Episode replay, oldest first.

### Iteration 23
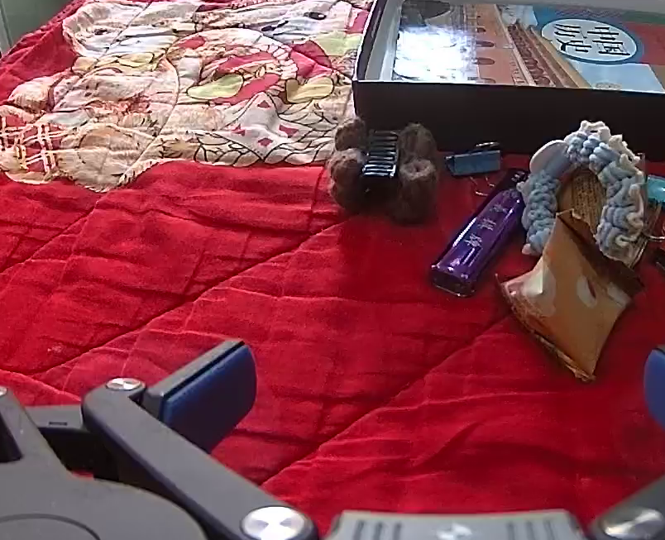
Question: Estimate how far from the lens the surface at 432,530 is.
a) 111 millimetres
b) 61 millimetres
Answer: b

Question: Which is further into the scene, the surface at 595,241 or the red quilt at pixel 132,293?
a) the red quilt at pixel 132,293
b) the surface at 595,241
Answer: a

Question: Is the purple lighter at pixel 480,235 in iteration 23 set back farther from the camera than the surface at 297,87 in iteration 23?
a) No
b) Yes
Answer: a


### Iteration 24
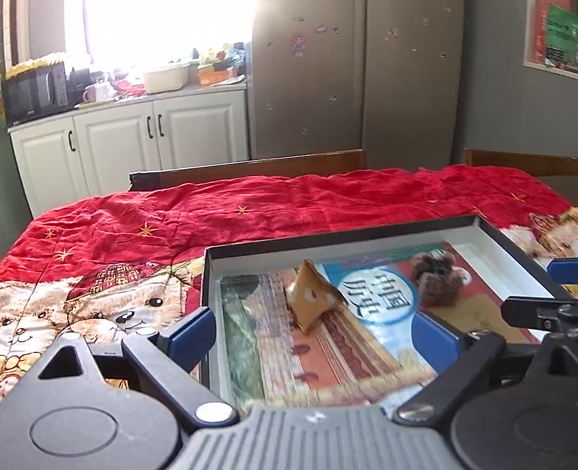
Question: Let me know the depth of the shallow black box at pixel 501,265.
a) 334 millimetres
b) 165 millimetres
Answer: a

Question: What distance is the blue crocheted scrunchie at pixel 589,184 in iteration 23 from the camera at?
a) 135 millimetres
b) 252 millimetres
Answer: b


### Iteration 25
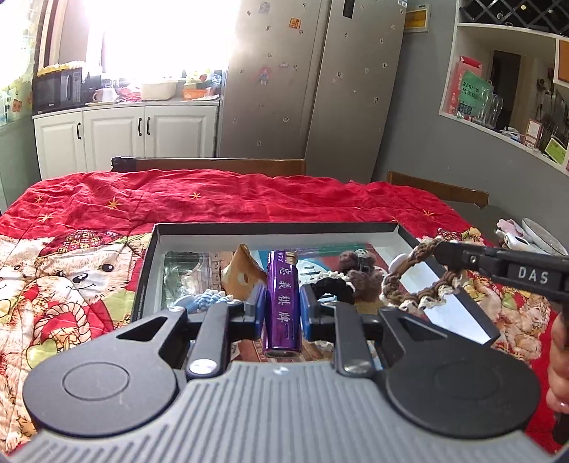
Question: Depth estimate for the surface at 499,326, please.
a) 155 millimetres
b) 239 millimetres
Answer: b

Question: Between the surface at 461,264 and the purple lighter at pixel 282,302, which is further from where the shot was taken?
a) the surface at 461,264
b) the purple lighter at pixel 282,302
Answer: a

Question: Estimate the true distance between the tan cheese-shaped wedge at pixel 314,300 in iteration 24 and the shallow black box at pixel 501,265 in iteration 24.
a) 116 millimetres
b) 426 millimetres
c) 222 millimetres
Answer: c


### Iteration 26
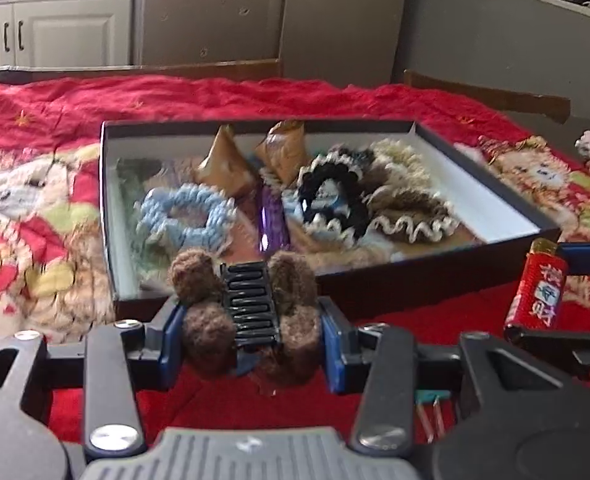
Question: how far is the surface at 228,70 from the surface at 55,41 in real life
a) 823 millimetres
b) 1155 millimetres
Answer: b

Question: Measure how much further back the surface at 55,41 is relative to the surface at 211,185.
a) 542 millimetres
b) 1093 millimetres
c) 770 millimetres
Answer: b

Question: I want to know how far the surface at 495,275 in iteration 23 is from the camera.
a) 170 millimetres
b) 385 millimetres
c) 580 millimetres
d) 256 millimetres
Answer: d


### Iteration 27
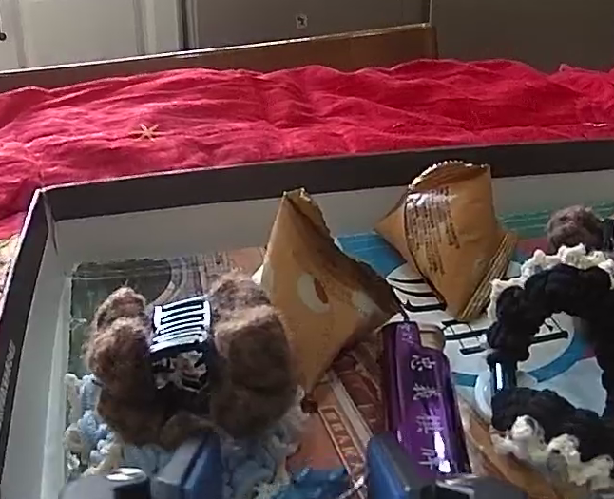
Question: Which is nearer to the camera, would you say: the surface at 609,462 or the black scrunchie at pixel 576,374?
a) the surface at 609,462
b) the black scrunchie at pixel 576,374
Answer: a

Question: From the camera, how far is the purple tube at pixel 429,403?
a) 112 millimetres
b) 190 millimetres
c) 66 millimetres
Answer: b


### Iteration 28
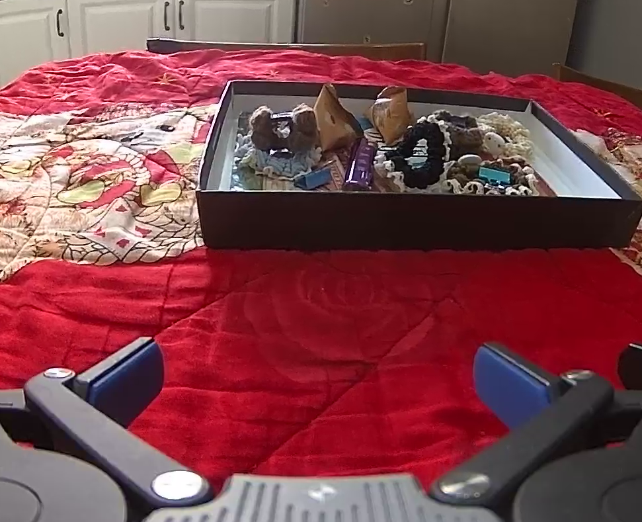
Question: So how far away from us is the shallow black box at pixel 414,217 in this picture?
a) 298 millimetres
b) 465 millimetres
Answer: a

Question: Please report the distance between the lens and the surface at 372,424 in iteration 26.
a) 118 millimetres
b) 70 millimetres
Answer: b

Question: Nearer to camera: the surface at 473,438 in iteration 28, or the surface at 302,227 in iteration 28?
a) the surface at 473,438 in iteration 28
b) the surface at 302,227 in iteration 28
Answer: a

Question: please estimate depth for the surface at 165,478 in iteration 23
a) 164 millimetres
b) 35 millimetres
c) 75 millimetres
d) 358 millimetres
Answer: c

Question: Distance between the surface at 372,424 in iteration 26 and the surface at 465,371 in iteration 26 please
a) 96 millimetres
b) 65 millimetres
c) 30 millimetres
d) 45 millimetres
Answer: c

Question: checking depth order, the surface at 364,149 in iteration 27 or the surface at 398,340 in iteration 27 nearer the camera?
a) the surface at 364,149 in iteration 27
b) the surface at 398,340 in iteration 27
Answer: b

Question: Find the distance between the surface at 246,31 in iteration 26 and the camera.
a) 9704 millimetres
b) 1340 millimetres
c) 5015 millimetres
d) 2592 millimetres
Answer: b

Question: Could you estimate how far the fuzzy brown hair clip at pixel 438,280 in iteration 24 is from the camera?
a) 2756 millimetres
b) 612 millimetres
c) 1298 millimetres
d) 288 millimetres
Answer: d

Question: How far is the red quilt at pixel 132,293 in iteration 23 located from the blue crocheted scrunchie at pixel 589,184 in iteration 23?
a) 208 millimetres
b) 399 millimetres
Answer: a

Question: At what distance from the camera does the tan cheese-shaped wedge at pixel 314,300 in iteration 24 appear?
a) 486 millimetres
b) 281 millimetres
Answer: b

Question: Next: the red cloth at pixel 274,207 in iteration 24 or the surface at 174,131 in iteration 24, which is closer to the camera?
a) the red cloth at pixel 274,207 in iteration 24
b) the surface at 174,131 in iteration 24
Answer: a

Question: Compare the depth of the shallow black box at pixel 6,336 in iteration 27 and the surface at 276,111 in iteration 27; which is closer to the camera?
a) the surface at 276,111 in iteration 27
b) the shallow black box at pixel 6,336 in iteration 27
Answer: b

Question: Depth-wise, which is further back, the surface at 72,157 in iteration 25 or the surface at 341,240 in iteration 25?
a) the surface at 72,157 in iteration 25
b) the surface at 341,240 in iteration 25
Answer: a

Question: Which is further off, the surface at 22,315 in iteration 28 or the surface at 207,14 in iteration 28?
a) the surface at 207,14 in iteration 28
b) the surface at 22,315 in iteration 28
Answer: a

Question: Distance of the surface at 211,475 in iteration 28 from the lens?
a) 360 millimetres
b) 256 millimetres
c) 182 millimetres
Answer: c

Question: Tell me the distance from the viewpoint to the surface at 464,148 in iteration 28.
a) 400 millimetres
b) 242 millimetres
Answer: a

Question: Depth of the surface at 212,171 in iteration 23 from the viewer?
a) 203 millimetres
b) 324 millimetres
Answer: b

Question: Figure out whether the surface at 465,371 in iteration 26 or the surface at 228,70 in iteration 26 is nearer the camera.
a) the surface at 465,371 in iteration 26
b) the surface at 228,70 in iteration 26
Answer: a

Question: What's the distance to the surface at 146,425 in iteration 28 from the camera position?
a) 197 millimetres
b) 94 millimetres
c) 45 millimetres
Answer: a

